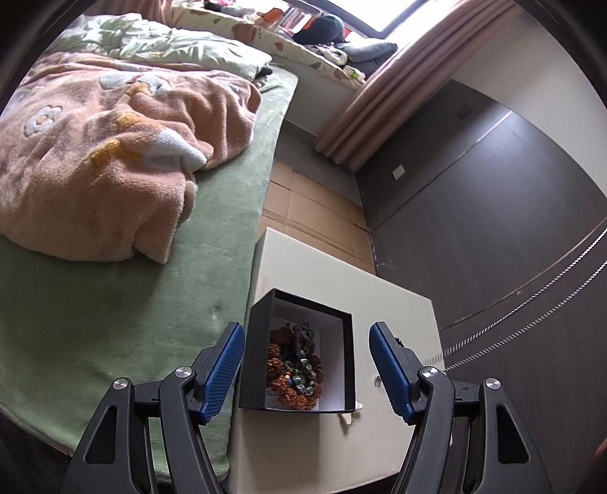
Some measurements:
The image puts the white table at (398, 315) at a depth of 41.7 centimetres.
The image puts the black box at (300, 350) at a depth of 23.3 centimetres.
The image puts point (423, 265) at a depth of 96.8 centimetres.
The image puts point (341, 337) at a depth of 25.2 centimetres.
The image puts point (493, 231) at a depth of 69.1 centimetres.
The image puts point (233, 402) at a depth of 20.3 centimetres.
